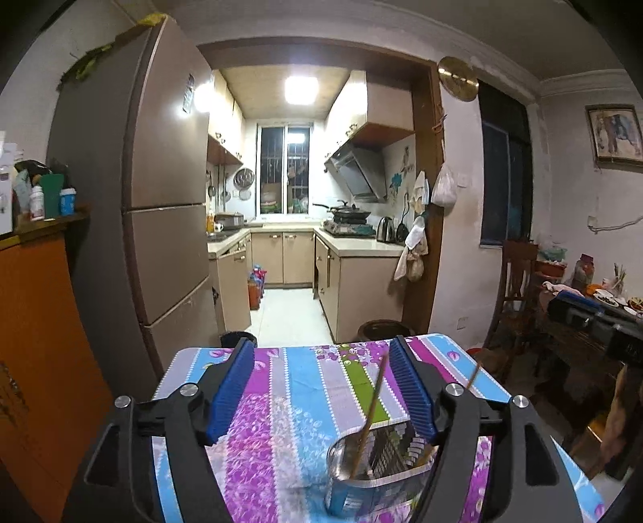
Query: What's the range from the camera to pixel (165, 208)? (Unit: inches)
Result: Approximately 27.2 in
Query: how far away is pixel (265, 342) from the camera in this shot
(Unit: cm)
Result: Approximately 195.3 cm
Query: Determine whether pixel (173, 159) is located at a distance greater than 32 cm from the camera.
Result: Yep
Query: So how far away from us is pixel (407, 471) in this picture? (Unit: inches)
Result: Approximately 6.8 in
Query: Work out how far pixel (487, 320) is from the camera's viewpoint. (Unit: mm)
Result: Approximately 1649 mm
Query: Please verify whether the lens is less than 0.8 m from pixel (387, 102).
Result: Nope
